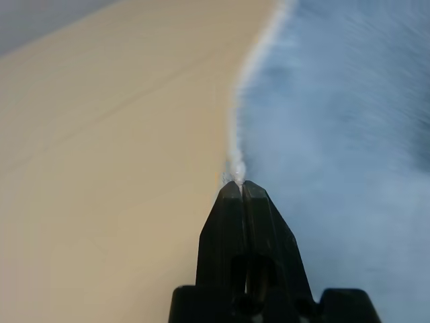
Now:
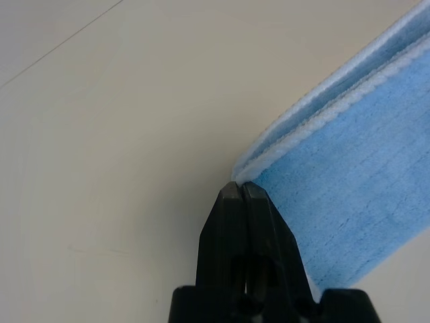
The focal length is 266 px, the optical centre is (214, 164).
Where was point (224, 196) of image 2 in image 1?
on the gripper
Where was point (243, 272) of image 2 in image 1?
on the gripper
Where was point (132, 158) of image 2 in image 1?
out of view
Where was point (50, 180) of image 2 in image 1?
out of view
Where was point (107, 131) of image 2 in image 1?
out of view
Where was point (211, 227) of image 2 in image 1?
on the gripper
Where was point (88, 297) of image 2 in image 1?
out of view
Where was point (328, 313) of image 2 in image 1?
on the gripper
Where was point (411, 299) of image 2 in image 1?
out of view
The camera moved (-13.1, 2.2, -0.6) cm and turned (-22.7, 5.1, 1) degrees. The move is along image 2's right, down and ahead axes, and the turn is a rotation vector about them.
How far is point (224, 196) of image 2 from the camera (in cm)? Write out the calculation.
Match in image 1: it moves with the camera, so can't triangulate
Estimated depth ~ 9.8 cm
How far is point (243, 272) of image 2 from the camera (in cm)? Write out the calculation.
Match in image 1: it moves with the camera, so can't triangulate
Estimated depth ~ 7.9 cm
